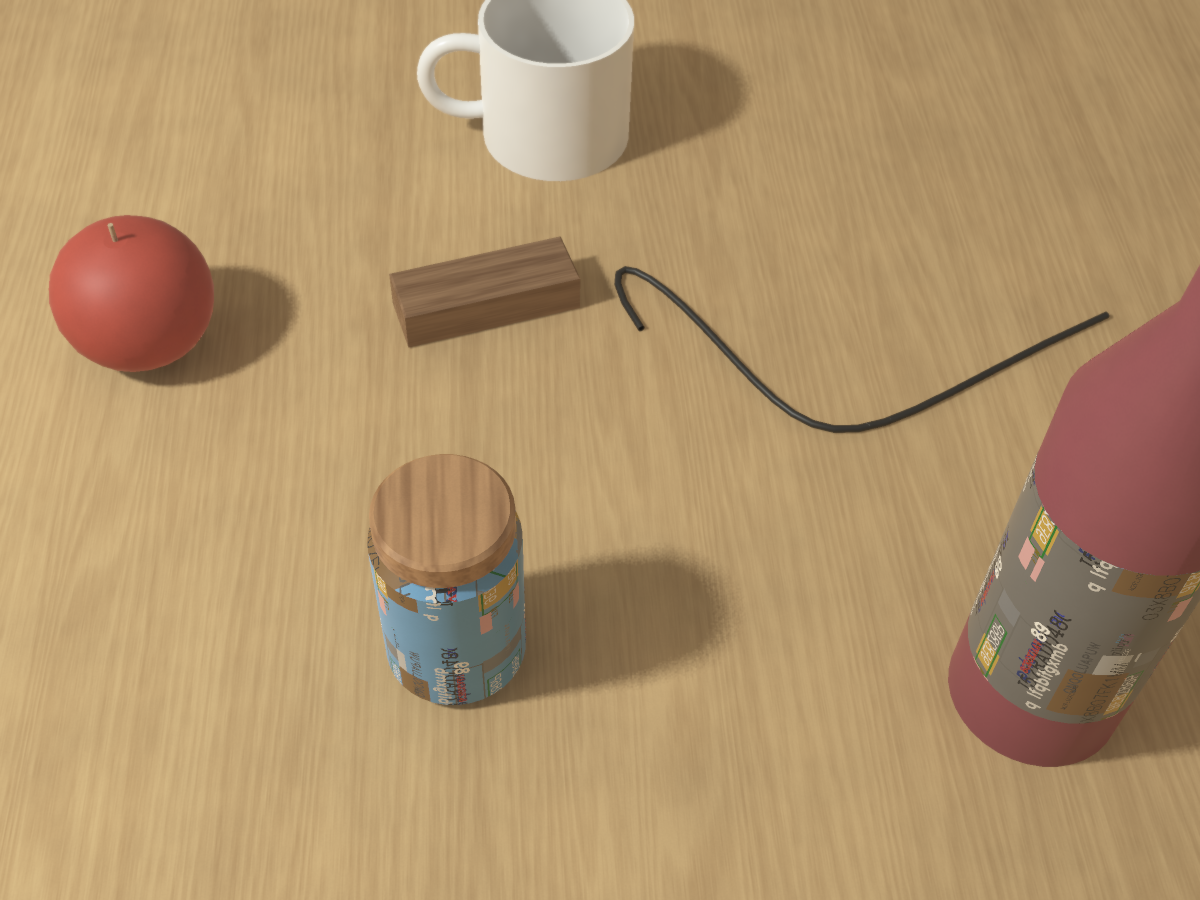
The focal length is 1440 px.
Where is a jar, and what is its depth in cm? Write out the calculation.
Position in the image: (448, 577)
Edge pixels: (374, 582), (523, 576)
Size in the image = √((523 - 374)² + (582 - 576)²) = 149 px
True size ≈ 6.0 cm
Distance = focal length × true size / size in the image = 1440 × 6.0 / 149 = 58.0 cm
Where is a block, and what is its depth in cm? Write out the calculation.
Position in the image: (485, 291)
Edge pixels: (396, 311), (575, 269)
Size in the image = √((575 - 396)² + (311 - 269)²) = 184 px
True size ≈ 9.8 cm
Distance = focal length × true size / size in the image = 1440 × 9.8 / 184 = 76.7 cm
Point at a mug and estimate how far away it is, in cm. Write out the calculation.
Position in the image: (546, 99)
Edge pixels: (421, 90), (630, 90)
Size in the image = 630 - 421 = 209 px
True size ≈ 12.2 cm
Distance = focal length × true size / size in the image = 1440 × 12.2 / 209 = 84.1 cm
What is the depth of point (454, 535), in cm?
56.0
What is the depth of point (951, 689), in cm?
64.3
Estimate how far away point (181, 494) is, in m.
0.703
